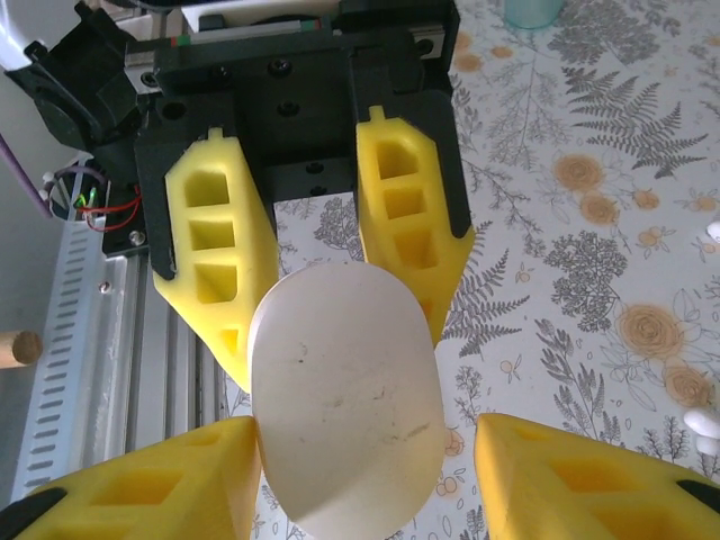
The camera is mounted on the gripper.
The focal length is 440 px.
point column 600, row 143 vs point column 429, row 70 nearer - Point column 429, row 70
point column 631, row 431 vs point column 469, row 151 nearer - Point column 631, row 431
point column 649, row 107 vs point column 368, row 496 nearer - Point column 368, row 496
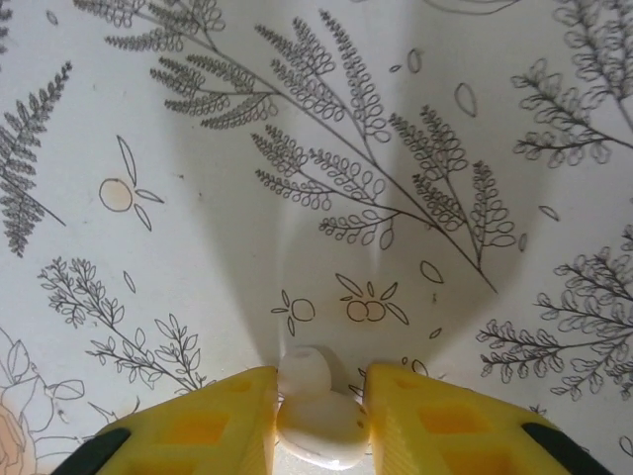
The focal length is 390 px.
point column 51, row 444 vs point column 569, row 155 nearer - Point column 569, row 155
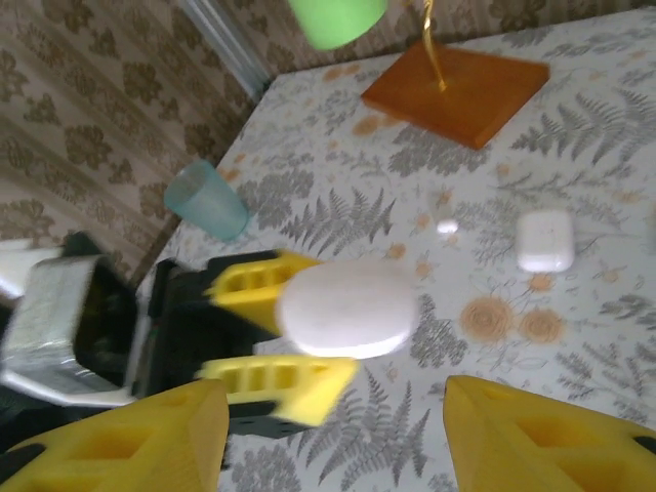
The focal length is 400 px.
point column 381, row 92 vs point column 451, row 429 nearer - Point column 451, row 429
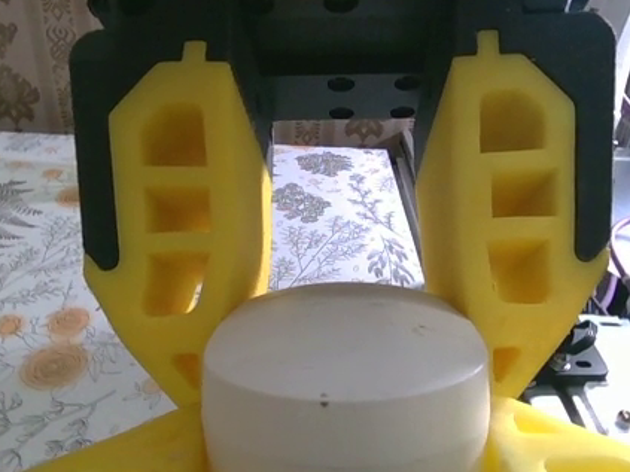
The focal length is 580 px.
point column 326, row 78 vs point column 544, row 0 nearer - Point column 544, row 0
